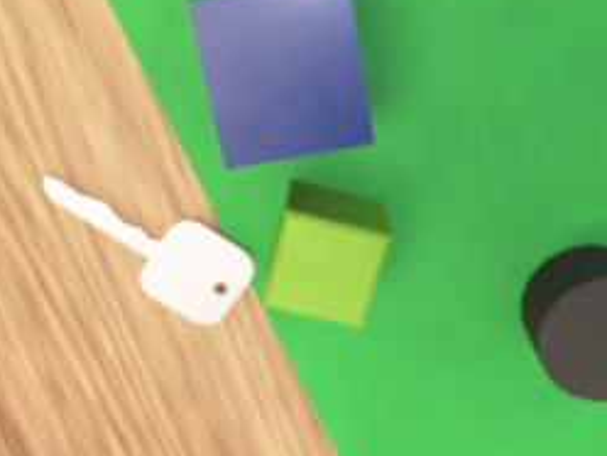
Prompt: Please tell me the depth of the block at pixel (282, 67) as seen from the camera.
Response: 0.177 m

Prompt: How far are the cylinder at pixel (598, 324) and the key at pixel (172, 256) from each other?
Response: 0.112 m

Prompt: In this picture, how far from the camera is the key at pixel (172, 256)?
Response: 0.220 m

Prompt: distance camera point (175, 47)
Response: 0.202 m

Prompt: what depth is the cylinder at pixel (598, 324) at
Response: 0.206 m

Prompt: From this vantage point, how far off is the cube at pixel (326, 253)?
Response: 0.194 m

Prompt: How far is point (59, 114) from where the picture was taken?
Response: 0.210 m

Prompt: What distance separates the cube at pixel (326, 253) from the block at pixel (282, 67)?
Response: 0.046 m

